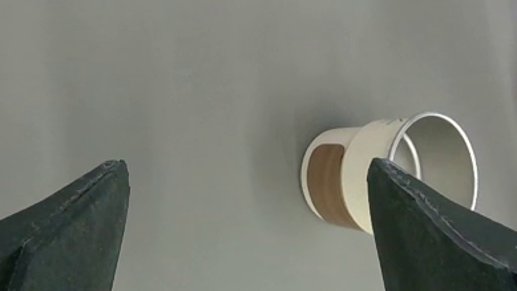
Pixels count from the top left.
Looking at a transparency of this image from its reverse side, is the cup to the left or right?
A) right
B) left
B
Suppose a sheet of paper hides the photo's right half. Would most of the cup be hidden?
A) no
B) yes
B
